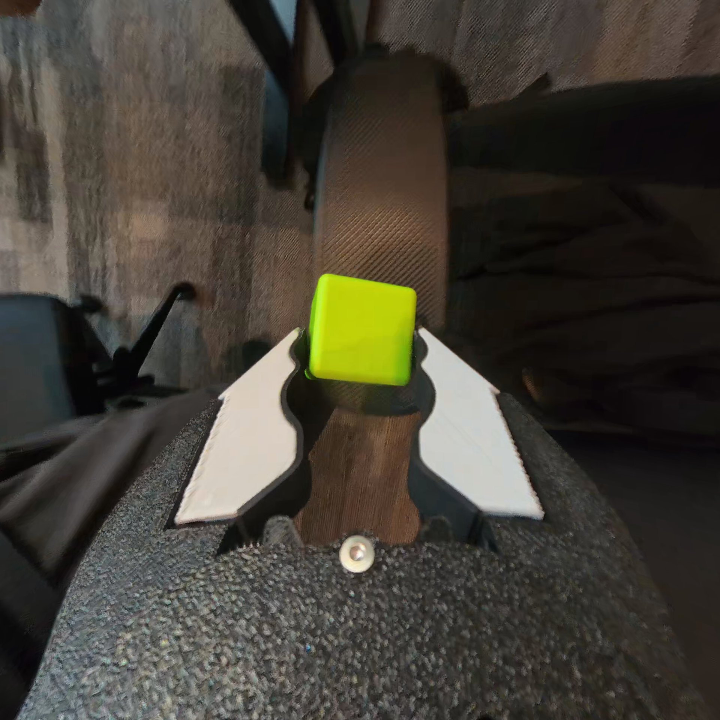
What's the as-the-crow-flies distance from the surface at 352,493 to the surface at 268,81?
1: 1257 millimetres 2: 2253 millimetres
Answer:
1
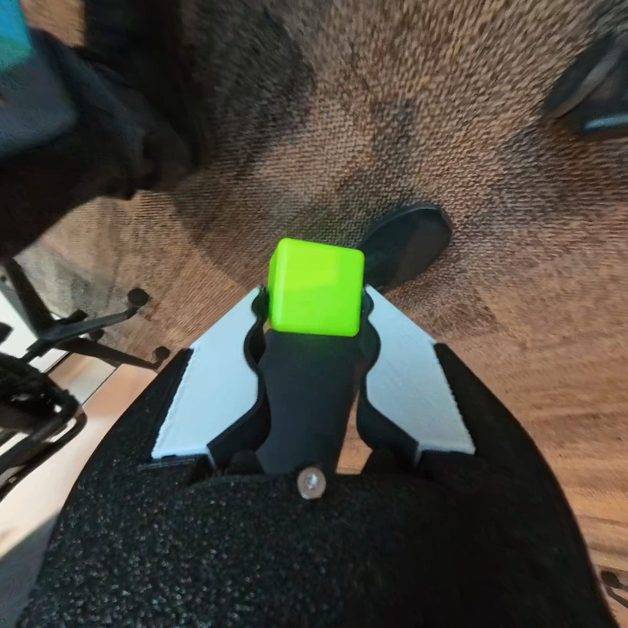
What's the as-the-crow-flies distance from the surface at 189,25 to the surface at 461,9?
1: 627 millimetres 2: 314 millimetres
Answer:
2
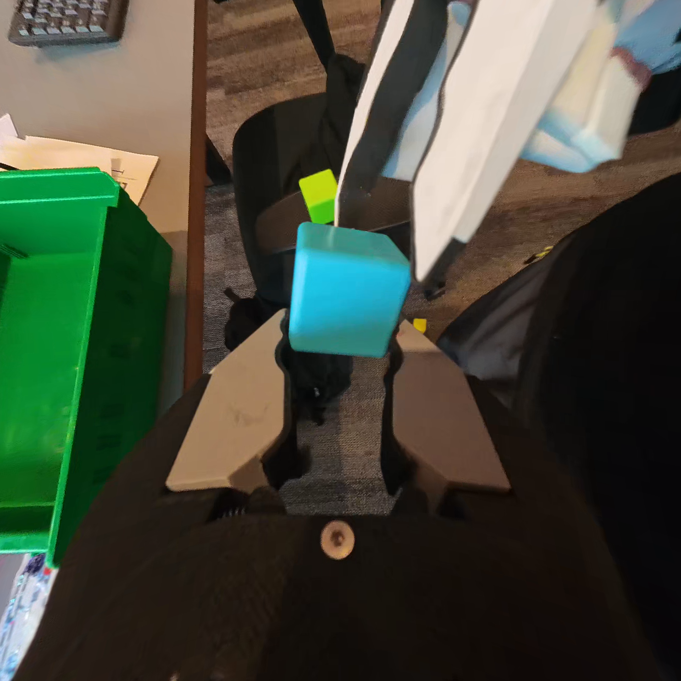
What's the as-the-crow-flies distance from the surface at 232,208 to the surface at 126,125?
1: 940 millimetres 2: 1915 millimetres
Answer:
1
